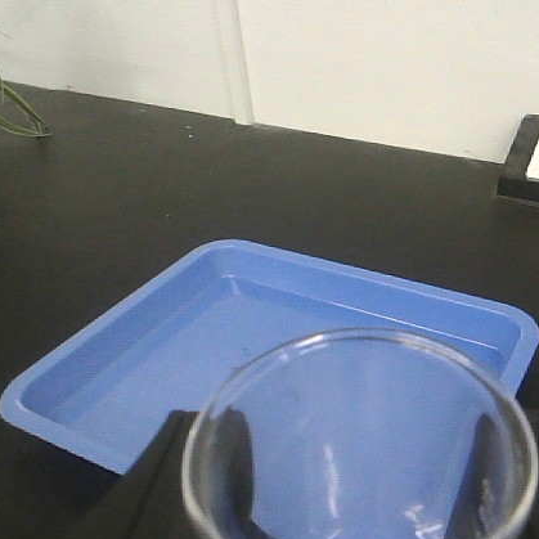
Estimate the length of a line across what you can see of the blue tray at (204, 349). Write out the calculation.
Real size ≈ 35.0 cm
Edges: (4, 391), (466, 295)
Apparent size = √((466 - 4)² + (391 - 295)²) = 472 px
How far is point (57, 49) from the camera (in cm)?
110.8
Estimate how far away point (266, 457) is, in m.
0.117
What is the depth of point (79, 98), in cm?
110.5
